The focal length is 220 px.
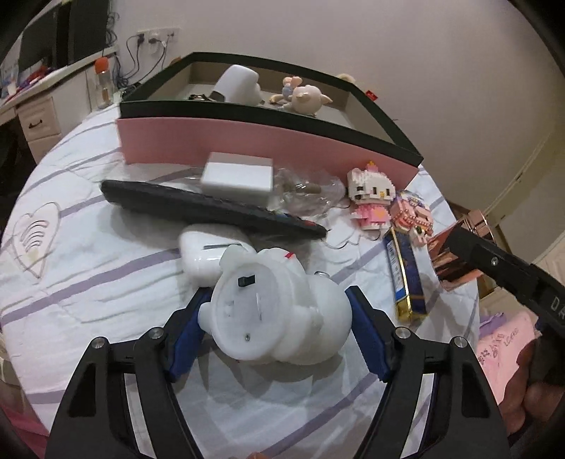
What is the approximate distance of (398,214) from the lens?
0.182 m

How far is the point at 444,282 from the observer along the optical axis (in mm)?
118

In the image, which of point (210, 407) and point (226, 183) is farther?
point (226, 183)

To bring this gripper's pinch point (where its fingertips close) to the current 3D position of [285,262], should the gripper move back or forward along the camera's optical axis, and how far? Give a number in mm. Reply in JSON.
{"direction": "back", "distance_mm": 46}

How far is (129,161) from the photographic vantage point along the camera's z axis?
15.0 cm

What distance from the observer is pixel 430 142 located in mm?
1207

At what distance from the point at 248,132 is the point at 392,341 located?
154mm

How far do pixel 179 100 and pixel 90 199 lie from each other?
0.331 ft

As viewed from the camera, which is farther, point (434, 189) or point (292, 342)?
point (434, 189)

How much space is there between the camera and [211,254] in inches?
4.29

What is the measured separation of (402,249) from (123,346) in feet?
0.617

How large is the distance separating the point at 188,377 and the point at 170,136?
0.160 metres

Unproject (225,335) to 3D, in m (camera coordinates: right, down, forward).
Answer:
(-0.020, 0.039, 0.075)

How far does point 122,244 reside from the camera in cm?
11.2

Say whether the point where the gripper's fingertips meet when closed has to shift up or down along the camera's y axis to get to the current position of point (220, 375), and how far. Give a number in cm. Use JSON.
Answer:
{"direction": "down", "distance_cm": 3.6}

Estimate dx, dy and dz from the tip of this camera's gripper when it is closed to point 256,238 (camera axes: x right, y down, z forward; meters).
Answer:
(-0.013, -0.031, 0.008)

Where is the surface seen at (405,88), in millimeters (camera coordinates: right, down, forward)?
(757, -848, 901)

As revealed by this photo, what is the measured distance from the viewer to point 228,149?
157mm

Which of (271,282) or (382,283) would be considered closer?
(271,282)

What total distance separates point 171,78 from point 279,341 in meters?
0.290

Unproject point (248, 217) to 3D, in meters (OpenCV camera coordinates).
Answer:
(-0.016, -0.009, 0.123)

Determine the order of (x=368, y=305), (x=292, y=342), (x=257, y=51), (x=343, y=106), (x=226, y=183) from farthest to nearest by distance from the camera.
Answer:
1. (x=257, y=51)
2. (x=343, y=106)
3. (x=226, y=183)
4. (x=368, y=305)
5. (x=292, y=342)

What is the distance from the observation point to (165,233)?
0.125 metres

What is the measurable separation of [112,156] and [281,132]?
154 millimetres

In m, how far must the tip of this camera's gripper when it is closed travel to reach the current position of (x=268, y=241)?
0.031

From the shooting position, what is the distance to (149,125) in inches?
5.08

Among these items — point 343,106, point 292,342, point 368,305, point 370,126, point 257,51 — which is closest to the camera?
point 292,342
